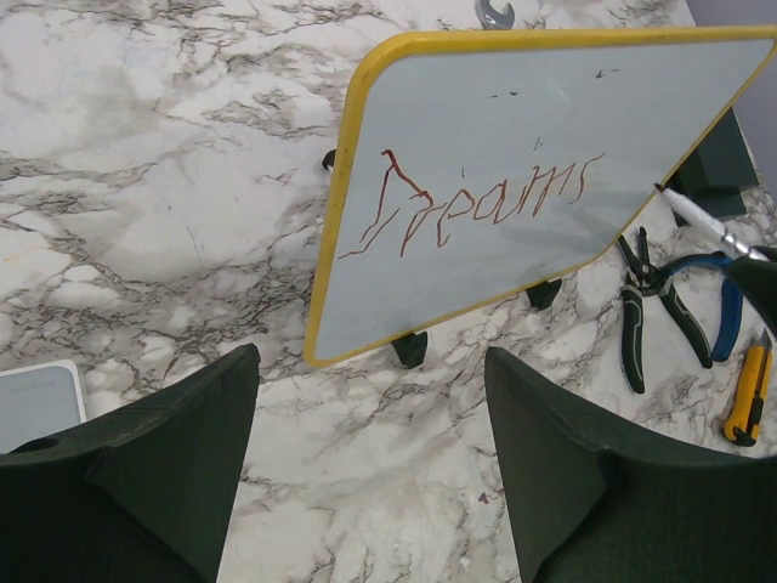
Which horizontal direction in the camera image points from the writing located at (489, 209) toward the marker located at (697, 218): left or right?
right
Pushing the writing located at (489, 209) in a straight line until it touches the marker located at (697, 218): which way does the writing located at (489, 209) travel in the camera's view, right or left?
right
